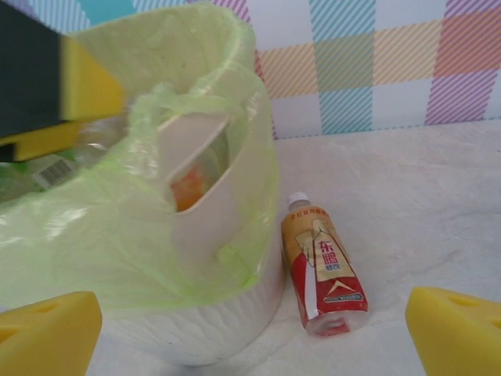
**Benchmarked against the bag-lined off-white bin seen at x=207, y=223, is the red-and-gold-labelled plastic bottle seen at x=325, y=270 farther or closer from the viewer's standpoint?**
farther

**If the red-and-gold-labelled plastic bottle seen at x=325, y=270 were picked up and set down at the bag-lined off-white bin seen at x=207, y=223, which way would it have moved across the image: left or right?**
left

